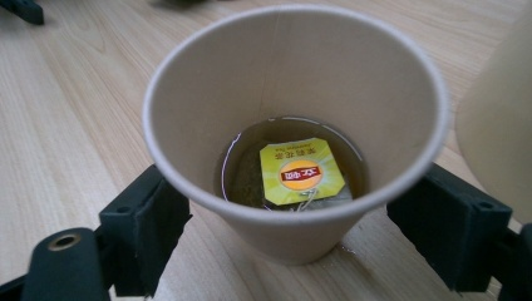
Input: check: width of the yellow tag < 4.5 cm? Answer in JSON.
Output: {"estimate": true}
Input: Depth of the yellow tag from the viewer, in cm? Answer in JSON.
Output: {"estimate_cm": 10.6}
